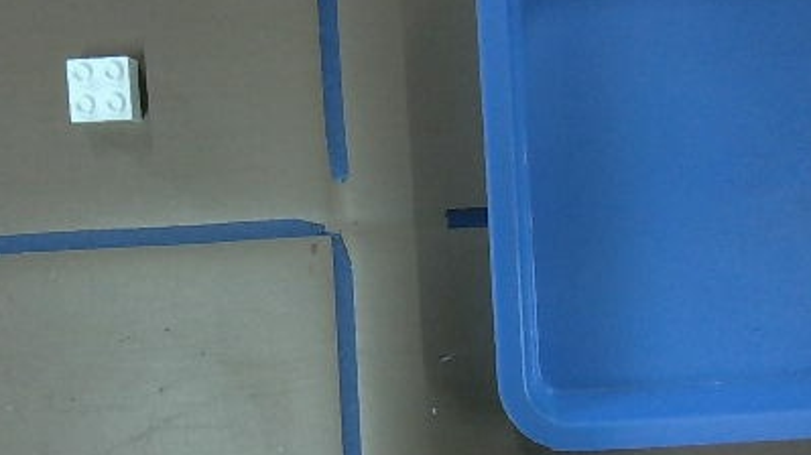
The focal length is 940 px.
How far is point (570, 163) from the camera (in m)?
0.49
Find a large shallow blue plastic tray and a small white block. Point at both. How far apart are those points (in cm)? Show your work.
Large shallow blue plastic tray: pixel (736, 84), depth ≈ 48.0 cm
Small white block: pixel (104, 92), depth ≈ 47.7 cm
Offset across the image ≈ 32.1 cm
Depth offset = 48.0 − 47.7 = 0.3 cm
Straight-line distance = √(offset across the image² + depth offset²) = √(32.1² + 0.3²) = 32.1 cm
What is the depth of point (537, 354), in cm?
49.6
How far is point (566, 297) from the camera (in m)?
0.49
